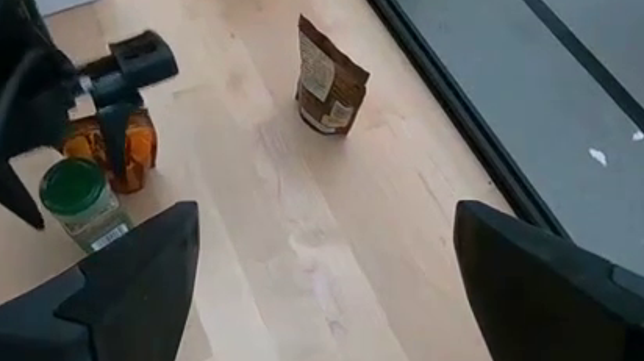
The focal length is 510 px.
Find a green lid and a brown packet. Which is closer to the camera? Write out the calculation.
Green lid: pixel (72, 186), depth ≈ 34.4 cm
Brown packet: pixel (332, 77), depth ≈ 43.3 cm
Depths: 34.4 < 43.3
Closer: green lid
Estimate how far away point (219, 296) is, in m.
0.42
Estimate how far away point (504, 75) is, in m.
1.63
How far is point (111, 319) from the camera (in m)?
0.06
